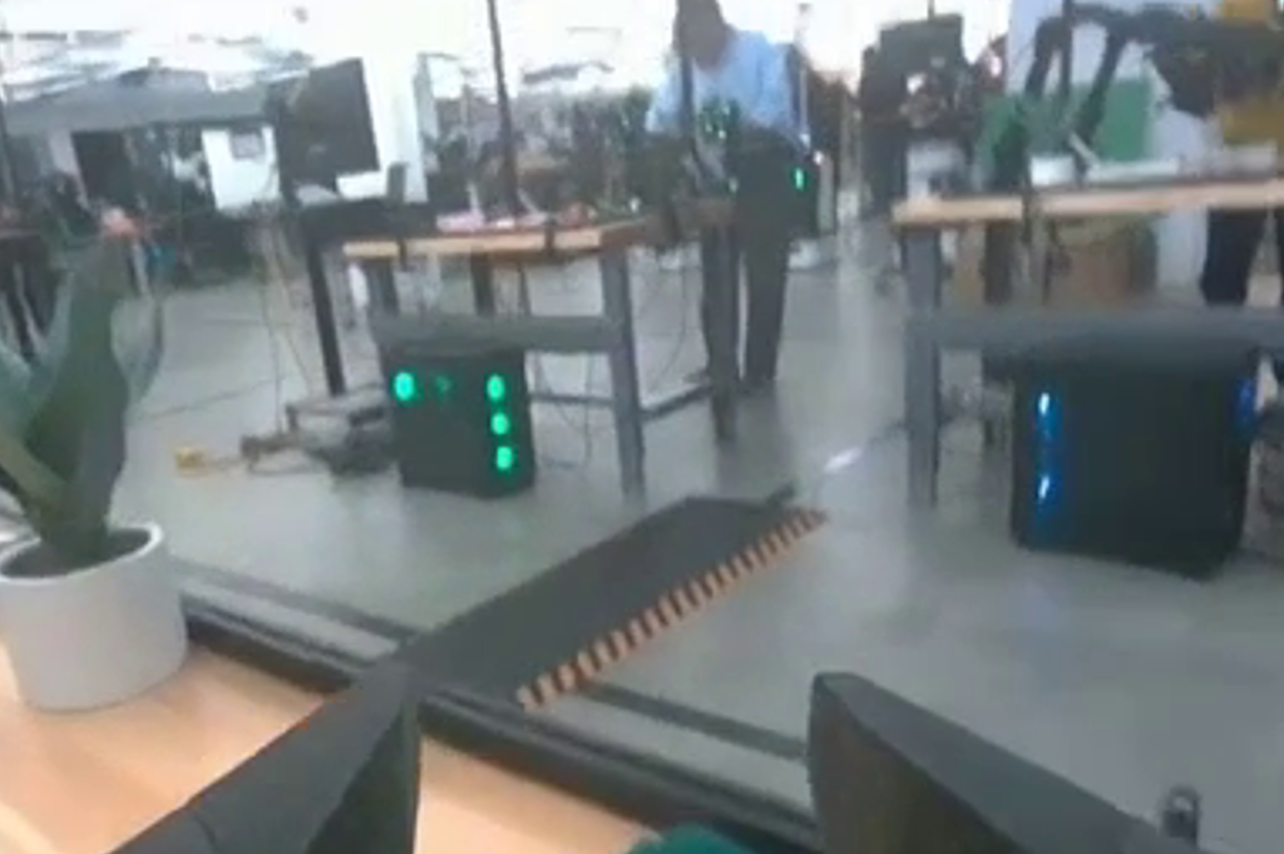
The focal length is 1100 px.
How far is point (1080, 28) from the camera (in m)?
2.693
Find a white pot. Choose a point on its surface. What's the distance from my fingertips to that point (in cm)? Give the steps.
Where the fingertips would meet: pixel (628, 736), depth ≈ 10.9 cm
White pot: pixel (95, 627), depth ≈ 57.2 cm
Forward = object depth − fingertip depth = 57.2 − 10.9 = 46.3 cm
Right of the fingertips ≈ -23.4 cm
Down from the fingertips ≈ 2.2 cm
Total distance = √(forward² + right² + down²) = √(46.3² + (-23.4)² + 2.2²) = 51.9 cm
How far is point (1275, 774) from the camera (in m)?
1.826
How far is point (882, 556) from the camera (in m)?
2.942
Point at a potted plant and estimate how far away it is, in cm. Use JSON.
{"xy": [28, 415], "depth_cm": 53.8}
